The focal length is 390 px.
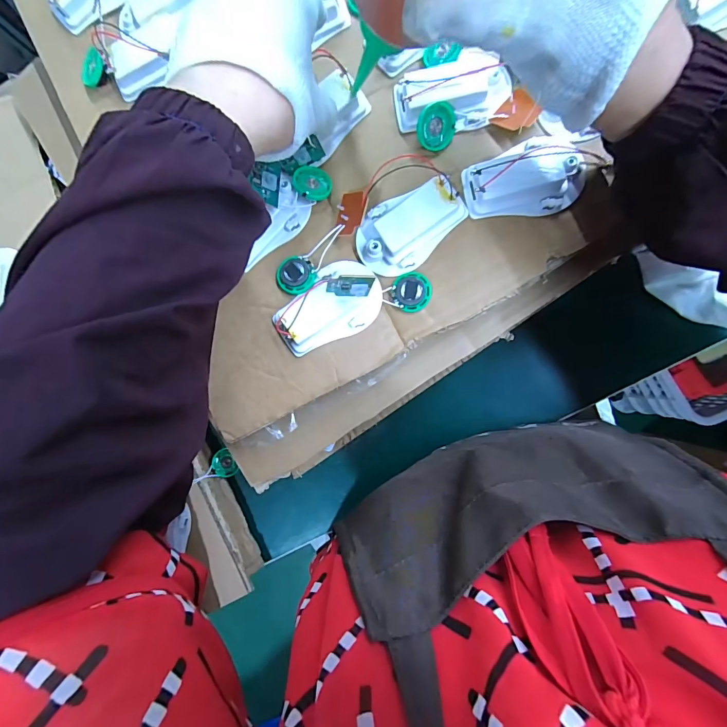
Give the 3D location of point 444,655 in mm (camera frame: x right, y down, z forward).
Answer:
(36, 128, 170)

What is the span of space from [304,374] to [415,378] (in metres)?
0.09

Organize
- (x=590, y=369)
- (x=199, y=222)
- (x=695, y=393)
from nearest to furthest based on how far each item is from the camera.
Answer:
(x=199, y=222), (x=590, y=369), (x=695, y=393)

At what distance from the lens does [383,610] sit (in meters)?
0.18

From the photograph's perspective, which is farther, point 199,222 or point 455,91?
point 455,91

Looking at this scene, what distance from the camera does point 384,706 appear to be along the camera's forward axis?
156 millimetres

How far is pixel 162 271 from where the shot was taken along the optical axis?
172 millimetres

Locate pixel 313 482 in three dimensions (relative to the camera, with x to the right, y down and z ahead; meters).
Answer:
(-0.050, 0.119, 0.390)

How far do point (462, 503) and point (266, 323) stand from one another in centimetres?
18.4

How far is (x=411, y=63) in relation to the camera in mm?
283

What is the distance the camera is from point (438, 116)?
268mm

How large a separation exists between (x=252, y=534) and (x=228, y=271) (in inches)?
11.78

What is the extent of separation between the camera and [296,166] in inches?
11.20

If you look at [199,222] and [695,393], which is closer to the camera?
[199,222]

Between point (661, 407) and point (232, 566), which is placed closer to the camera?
point (232, 566)

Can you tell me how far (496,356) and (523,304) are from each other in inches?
3.16

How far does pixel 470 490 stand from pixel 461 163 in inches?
8.81

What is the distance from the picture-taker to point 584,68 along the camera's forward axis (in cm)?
15.6

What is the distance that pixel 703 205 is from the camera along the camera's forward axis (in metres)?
0.17

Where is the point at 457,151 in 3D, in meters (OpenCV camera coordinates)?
(0.068, -0.153, 0.280)

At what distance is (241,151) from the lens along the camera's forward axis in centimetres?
18.6

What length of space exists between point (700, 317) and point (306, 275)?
1.101 ft

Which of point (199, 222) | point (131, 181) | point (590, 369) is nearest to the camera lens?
point (131, 181)
